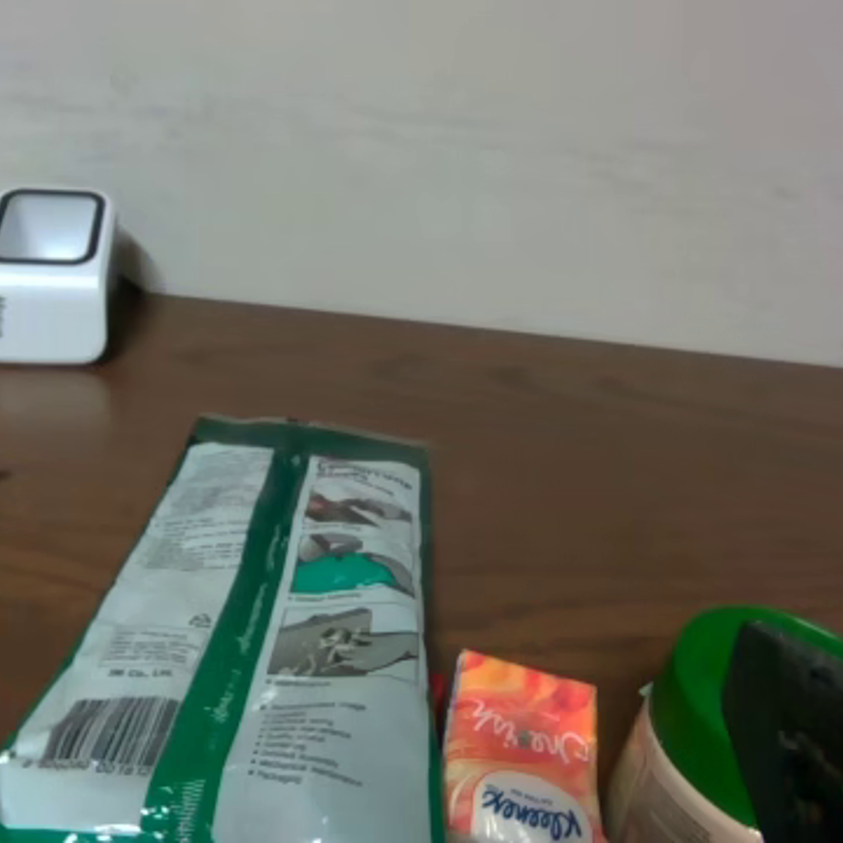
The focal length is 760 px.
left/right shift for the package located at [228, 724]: left by 3 cm
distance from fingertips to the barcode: 16 cm
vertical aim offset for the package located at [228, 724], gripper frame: down by 11 cm
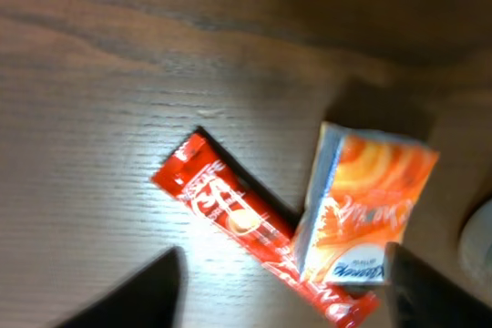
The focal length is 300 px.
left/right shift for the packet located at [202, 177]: left by 4 cm
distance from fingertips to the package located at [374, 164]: 6 cm
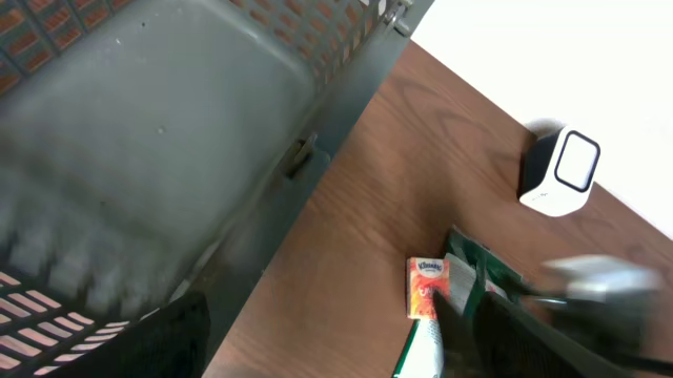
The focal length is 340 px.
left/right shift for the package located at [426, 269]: right by 11 cm
